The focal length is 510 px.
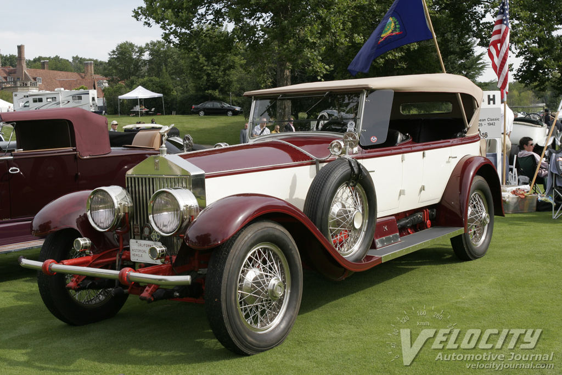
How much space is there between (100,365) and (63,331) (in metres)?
0.94

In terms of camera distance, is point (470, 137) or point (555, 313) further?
point (470, 137)

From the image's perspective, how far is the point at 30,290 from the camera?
218 inches

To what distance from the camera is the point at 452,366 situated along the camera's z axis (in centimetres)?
324

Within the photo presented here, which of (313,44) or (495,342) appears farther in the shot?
(313,44)

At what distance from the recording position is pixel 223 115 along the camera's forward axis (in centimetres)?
4228

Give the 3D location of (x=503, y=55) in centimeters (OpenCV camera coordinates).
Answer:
(406, -241, 927)

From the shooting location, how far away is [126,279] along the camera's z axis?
10.9 ft

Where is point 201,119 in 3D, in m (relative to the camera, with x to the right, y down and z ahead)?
(-6.17, -5.26, 39.25)

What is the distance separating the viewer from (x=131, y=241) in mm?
3828

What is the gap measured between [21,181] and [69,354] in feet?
11.3

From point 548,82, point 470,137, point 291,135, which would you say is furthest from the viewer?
point 548,82

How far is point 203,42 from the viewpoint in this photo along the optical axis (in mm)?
18016

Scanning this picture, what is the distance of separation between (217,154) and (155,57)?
71.9 metres

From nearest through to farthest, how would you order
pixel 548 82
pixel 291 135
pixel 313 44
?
pixel 291 135
pixel 313 44
pixel 548 82

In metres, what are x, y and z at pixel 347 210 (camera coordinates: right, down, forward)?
(0.58, 0.20, 4.47)

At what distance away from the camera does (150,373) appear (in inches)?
128

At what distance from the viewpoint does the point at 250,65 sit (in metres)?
22.7

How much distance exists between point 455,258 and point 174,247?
3.67 metres

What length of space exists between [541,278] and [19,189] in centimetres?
604

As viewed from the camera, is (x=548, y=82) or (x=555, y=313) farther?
(x=548, y=82)

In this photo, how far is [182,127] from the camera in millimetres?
33688

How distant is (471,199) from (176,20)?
44.7 ft
